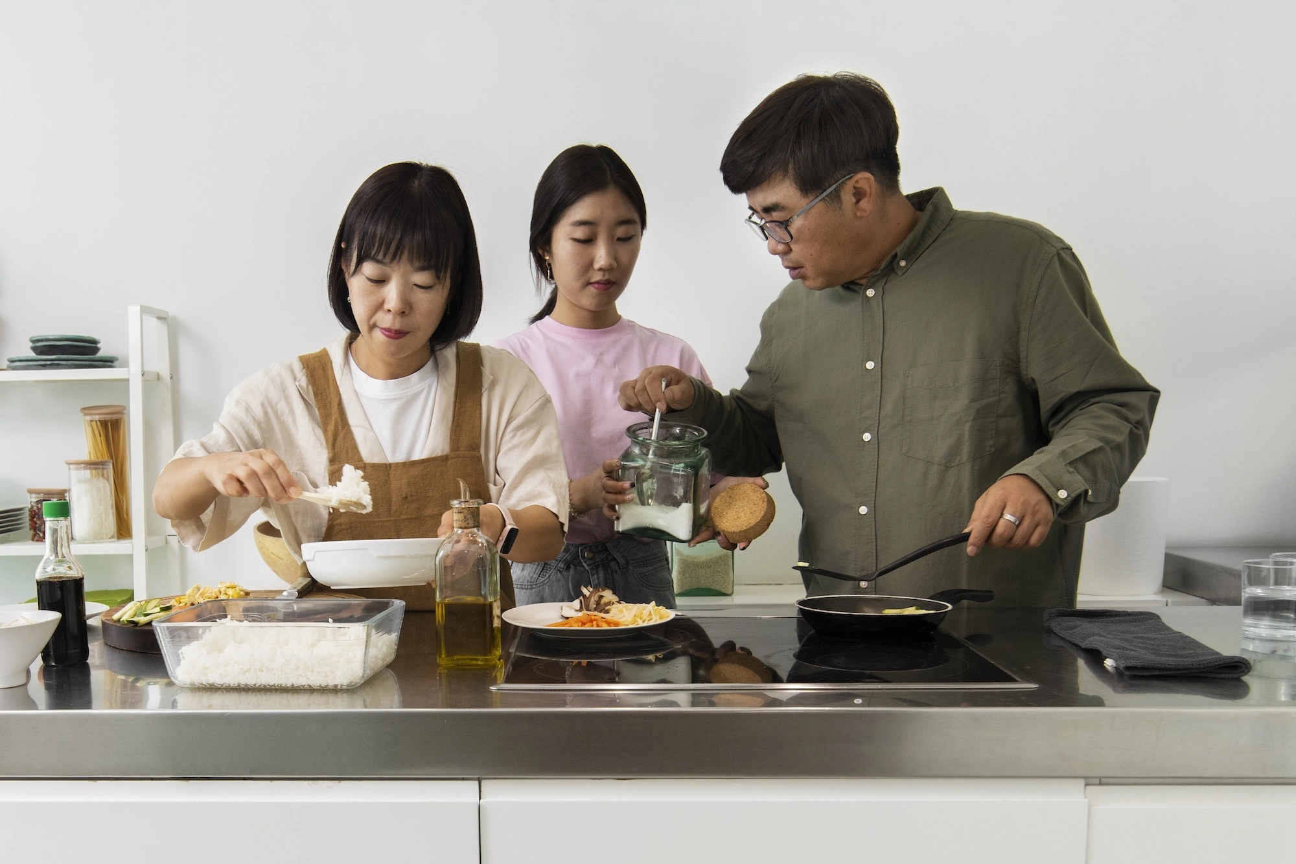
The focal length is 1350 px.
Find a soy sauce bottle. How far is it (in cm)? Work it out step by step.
Pixel: (62, 591)
Edge pixels: (54, 501), (69, 664)
Size in the image = sqrt((69 - 54)**2 + (664 - 501)**2) = 164 px
Physical size ~ 18.8 cm
Distance from the camera = focal length * physical size / size in the image = 1350 * 18.8 / 164 = 154.8 cm
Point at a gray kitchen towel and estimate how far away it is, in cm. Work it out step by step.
Pixel: (1140, 642)
Edge pixels: (1044, 616), (1249, 671)
Size in the image = sqrt((1249 - 1044)**2 + (671 - 616)**2) = 212 px
Physical size ~ 24.2 cm
Distance from the camera = focal length * physical size / size in the image = 1350 * 24.2 / 212 = 154.1 cm
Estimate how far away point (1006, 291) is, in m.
1.988
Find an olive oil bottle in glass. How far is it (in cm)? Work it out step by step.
Pixel: (466, 592)
Edge pixels: (465, 493), (468, 664)
Size in the image = sqrt((468 - 465)**2 + (664 - 493)**2) = 171 px
Physical size ~ 19.0 cm
Distance from the camera = focal length * physical size / size in the image = 1350 * 19.0 / 171 = 150.0 cm
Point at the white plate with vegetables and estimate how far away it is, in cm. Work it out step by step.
Pixel: (588, 616)
Edge pixels: (504, 618), (674, 614)
Size in the image = sqrt((674 - 504)**2 + (618 - 614)**2) = 170 px
Physical size ~ 20.7 cm
Distance from the camera = focal length * physical size / size in the image = 1350 * 20.7 / 170 = 164.4 cm
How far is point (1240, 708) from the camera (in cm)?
135.6
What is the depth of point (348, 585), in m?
1.562
